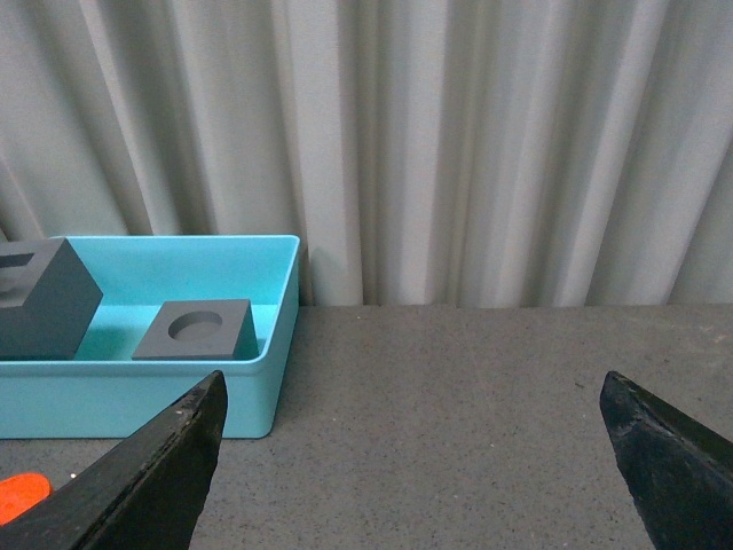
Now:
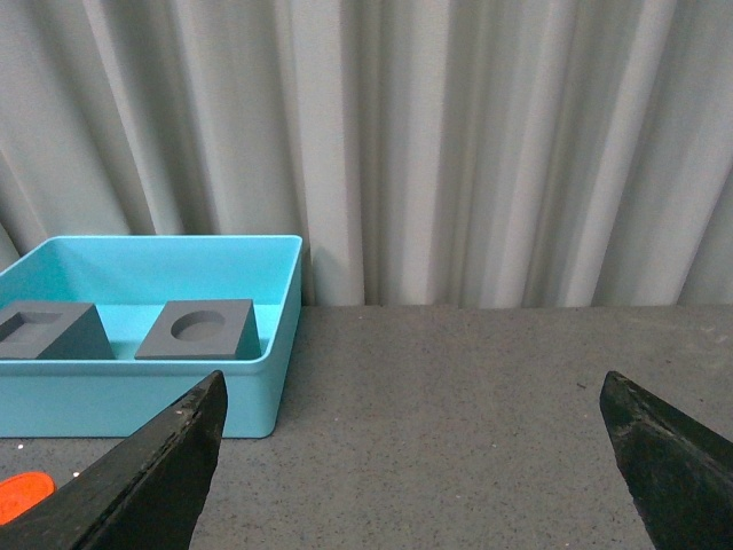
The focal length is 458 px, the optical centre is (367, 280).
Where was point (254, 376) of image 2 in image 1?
[252, 376]
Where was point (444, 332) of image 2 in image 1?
[443, 332]
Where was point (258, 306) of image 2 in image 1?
[255, 306]
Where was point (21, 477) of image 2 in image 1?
[17, 478]
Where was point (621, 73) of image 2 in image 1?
[618, 73]
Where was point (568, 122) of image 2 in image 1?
[565, 121]
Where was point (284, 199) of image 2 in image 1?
[282, 200]
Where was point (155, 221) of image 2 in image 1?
[152, 222]
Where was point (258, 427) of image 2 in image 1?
[255, 428]
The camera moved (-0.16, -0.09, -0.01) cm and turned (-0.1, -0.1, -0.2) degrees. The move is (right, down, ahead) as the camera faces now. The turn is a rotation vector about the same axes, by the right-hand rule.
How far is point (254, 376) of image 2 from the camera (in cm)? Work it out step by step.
In image 1: (252, 376)
Lens distortion: small
Corrected for the turn = (252, 376) rotated by (0.1, 0.1, 0.2) degrees = (253, 375)
Parallax in x = 253 - 254 = -1 px, too small to triangulate
Depth by eye ~ 37.5 cm
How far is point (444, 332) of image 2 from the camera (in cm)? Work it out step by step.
In image 1: (443, 332)
Lens distortion: small
Corrected for the turn = (443, 332) rotated by (0.1, 0.1, 0.2) degrees = (444, 331)
Parallax in y = 331 - 332 = -1 px, too small to triangulate
Depth by eye ~ 56.6 cm
